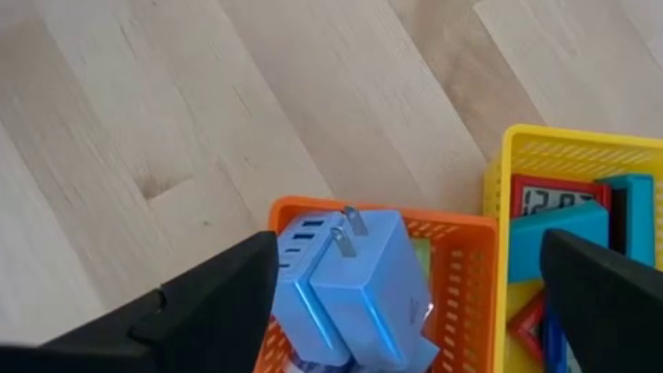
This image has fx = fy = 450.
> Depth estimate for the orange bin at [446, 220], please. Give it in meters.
Approx. 0.213 meters.
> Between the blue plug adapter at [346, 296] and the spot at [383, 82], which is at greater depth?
The spot at [383, 82].
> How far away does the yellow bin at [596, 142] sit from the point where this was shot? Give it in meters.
Approx. 0.219 meters.
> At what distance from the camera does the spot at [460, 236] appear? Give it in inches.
Approx. 9.2 inches.
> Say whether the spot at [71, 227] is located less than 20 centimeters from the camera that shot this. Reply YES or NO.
NO.
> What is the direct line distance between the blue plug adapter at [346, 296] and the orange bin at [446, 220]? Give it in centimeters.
Approx. 6.7 centimeters.
